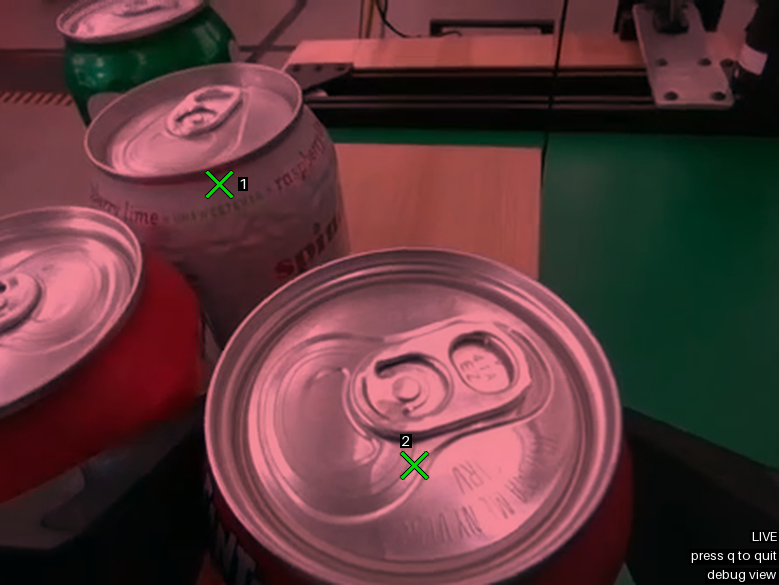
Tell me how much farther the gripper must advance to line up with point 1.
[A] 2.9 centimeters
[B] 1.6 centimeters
[A]

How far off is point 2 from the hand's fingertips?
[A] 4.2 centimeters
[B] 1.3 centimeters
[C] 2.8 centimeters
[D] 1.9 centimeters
[A]

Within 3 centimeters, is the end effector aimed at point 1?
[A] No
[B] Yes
[A]

